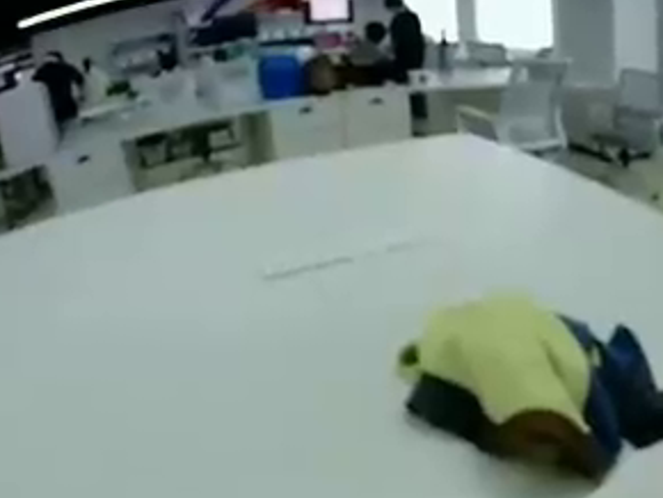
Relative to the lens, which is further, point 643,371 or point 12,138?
point 12,138

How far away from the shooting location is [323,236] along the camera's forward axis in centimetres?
76.2

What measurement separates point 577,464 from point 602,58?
4410mm

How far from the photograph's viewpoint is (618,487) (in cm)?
29.7

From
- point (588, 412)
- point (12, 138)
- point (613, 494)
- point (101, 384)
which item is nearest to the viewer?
point (613, 494)

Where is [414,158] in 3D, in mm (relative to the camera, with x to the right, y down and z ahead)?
(203, -222, 1156)

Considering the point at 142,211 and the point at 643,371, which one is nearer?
the point at 643,371

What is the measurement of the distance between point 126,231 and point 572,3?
15.009 feet

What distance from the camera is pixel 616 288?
1.840 feet

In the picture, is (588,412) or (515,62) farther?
(515,62)

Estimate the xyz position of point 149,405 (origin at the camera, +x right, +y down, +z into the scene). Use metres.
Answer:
(-0.178, 0.150, 0.433)

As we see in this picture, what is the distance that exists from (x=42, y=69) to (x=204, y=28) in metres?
2.472

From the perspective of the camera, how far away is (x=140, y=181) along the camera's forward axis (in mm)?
2704

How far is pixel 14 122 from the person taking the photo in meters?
2.034

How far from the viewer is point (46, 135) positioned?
2.134m

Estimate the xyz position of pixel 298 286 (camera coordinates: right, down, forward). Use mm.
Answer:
(-43, 48, 623)

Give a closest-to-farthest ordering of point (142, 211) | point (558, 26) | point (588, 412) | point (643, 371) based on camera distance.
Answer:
point (588, 412) → point (643, 371) → point (142, 211) → point (558, 26)

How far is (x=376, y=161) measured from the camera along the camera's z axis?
1149 mm

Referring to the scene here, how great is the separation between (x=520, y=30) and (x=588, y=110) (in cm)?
254.6

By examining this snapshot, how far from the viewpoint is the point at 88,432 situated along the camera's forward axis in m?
0.399

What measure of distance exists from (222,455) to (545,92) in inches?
101.64

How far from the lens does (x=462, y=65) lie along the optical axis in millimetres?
4102

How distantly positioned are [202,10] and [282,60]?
4289 millimetres
